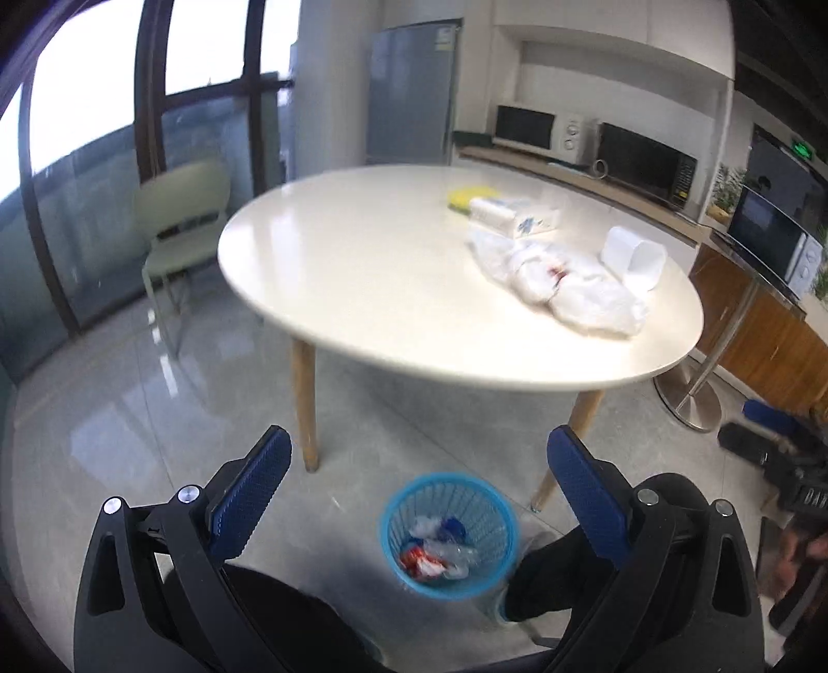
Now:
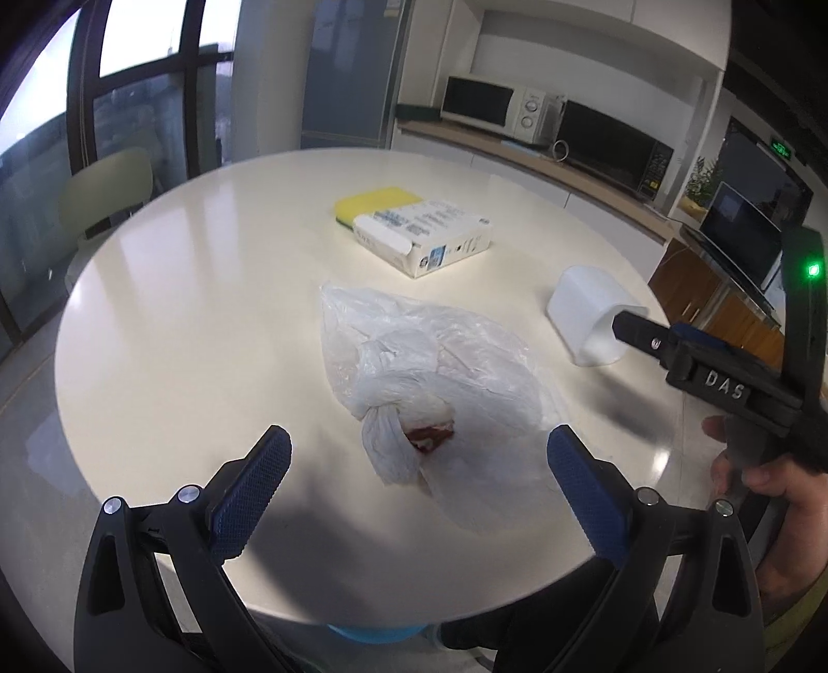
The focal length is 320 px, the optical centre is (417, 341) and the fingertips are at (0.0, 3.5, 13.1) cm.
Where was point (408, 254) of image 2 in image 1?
[512, 220]
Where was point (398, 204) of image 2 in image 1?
[493, 195]
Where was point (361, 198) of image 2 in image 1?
[466, 191]
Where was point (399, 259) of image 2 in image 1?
[505, 224]
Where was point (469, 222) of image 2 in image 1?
[543, 208]
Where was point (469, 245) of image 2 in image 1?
[546, 222]
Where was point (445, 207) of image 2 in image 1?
[522, 199]
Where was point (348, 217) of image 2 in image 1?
[462, 202]
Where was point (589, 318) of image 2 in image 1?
[628, 253]
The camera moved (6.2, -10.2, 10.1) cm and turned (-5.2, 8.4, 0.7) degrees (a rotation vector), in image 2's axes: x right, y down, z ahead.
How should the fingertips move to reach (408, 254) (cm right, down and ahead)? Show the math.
In image 1: (512, 220)
Lens distortion: too large to triangulate
Estimated depth ≈ 22.3 cm
Right of the camera ≈ -0.7 cm
Down from the camera ≈ -6.2 cm
Offset = (right, down, depth) - fingertips = (-0.7, -6.2, 22.3) - (0.0, 3.5, 13.1) = (-0.7, -9.7, 9.2) cm
Would the fingertips close on that exact spot? no
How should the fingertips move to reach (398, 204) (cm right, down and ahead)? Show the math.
In image 1: (493, 195)
Lens distortion: too large to triangulate
Estimated depth ≈ 29.4 cm
Right of the camera ≈ -1.9 cm
Down from the camera ≈ -13.5 cm
Offset = (right, down, depth) - fingertips = (-1.9, -13.5, 29.4) - (0.0, 3.5, 13.1) = (-1.9, -17.0, 16.3) cm
Would the fingertips close on that exact spot? no
